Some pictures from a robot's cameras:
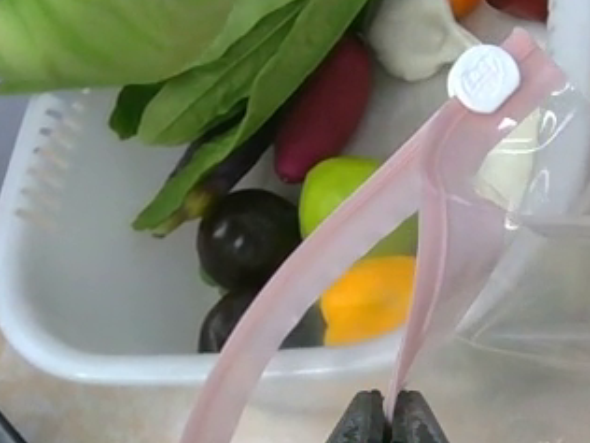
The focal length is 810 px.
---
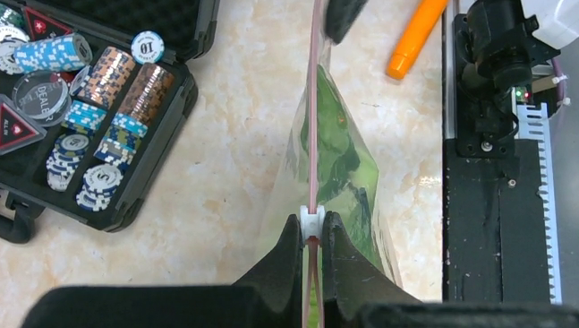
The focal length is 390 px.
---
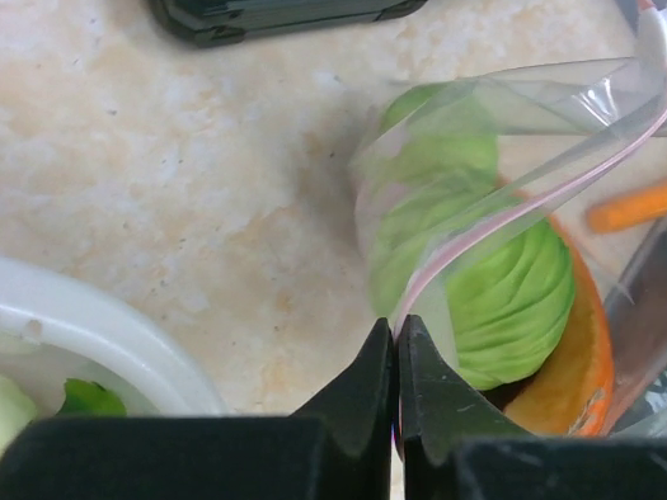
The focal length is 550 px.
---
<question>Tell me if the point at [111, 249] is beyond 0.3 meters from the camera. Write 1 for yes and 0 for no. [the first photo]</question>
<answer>1</answer>
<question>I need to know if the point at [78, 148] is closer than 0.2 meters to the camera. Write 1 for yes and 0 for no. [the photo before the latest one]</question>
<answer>0</answer>
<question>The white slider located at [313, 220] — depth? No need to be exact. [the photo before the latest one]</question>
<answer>About 0.14 meters.</answer>
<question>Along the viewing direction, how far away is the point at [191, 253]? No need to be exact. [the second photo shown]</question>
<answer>Roughly 0.46 meters.</answer>
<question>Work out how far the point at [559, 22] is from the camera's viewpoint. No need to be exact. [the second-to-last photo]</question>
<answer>It's 0.32 meters away.</answer>
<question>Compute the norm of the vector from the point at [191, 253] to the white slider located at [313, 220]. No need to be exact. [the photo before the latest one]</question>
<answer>Somewhere around 0.36 meters.</answer>
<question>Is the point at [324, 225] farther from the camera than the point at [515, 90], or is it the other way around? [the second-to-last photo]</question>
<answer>Looks like the point at [515, 90].</answer>
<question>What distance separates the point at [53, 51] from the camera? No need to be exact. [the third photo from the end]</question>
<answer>Maybe 0.21 meters.</answer>
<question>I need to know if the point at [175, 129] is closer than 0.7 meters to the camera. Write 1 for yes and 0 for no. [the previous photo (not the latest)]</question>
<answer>1</answer>
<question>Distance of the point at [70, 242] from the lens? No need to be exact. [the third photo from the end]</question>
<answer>Somewhere near 0.43 meters.</answer>
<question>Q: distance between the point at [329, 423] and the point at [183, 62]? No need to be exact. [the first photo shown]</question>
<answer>0.27 meters</answer>
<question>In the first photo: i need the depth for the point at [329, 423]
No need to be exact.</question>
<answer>About 0.44 meters from the camera.</answer>
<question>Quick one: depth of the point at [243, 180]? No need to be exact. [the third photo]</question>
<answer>Its depth is about 0.36 meters.</answer>
